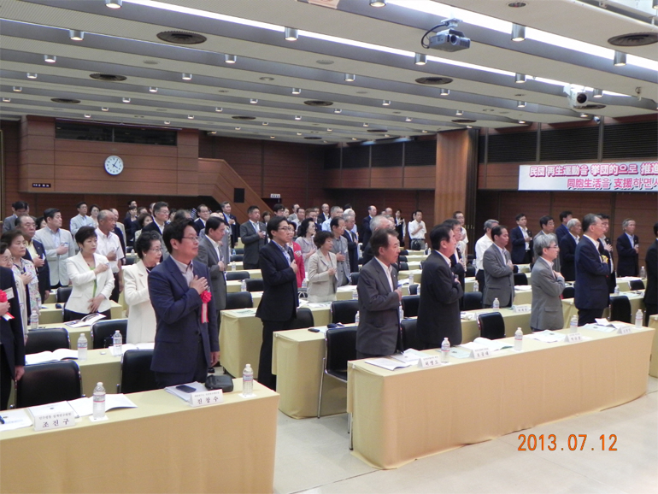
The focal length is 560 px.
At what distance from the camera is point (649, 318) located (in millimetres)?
5938

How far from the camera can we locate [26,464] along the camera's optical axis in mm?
2443

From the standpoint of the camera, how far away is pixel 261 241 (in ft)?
32.9

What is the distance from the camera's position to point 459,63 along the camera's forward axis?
26.9ft

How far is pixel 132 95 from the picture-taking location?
10570mm

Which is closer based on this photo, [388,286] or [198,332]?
[198,332]

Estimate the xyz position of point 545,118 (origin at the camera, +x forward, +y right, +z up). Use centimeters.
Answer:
(1204, 464, 275)

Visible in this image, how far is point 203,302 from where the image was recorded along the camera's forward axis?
314 centimetres

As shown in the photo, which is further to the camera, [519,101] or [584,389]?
[519,101]

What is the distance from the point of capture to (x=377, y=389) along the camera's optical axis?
353cm

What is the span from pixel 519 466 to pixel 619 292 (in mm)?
4458

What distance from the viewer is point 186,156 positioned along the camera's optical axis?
52.9 ft

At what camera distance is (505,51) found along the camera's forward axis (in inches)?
265

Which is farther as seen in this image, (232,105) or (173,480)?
(232,105)

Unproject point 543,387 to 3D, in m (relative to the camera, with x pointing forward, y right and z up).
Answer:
(4.29, 1.63, -1.07)

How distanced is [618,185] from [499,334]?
7886 millimetres

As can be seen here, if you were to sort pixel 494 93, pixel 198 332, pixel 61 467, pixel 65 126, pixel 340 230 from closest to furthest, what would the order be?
pixel 61 467 < pixel 198 332 < pixel 340 230 < pixel 494 93 < pixel 65 126

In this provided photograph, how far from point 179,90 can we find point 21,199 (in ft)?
25.4

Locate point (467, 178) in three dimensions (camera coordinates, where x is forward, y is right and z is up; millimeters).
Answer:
(14453, 3569, 1768)

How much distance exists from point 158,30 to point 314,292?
3335 millimetres

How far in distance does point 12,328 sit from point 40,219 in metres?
5.57

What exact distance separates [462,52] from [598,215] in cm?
258

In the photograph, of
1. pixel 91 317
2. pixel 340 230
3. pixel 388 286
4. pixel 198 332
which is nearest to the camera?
pixel 198 332
